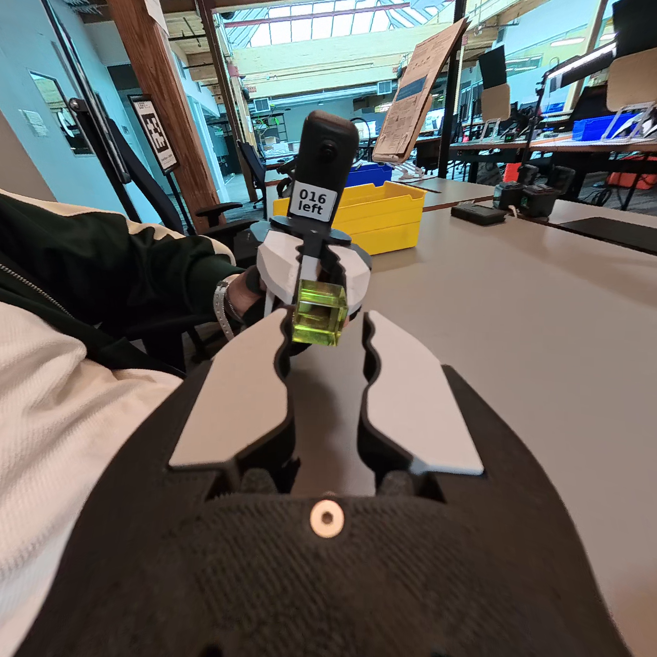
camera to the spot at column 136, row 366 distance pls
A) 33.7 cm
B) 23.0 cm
A)
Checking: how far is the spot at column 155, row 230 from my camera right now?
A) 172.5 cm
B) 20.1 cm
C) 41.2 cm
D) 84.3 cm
C)
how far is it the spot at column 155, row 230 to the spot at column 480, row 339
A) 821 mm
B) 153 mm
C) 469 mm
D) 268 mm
C)
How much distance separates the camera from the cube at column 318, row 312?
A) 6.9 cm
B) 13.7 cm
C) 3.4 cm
B)
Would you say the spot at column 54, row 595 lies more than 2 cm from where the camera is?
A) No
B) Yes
B)
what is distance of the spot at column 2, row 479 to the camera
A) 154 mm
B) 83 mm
A)
